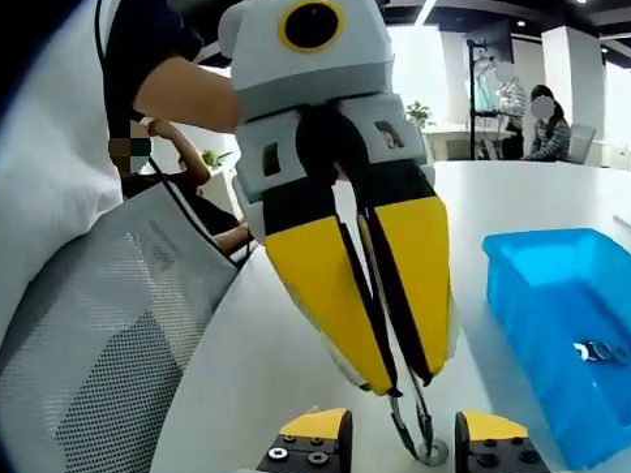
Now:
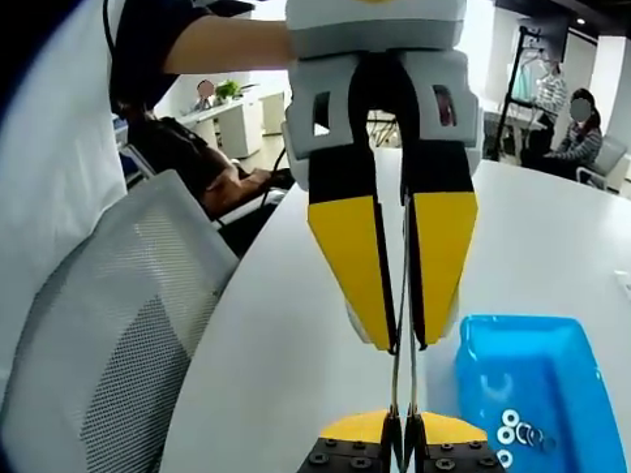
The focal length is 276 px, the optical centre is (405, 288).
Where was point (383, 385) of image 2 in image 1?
hidden
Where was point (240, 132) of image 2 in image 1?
[225, 200]
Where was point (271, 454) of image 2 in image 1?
hidden
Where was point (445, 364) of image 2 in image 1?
[478, 306]
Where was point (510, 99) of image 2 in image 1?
[475, 114]
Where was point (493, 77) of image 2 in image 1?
[453, 98]
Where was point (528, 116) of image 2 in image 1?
[495, 126]
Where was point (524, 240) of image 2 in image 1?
[521, 204]
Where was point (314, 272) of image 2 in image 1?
hidden
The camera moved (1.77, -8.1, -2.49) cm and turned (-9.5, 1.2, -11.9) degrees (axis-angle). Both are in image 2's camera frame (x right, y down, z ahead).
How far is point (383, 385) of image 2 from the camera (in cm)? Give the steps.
Same point in image 1: hidden, so can't triangulate
Estimated depth ≈ 22.3 cm
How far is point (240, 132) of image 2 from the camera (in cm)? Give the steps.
Same point in image 1: (225, 200)
Lens distortion: too large to triangulate
Estimated depth ≈ 239.0 cm
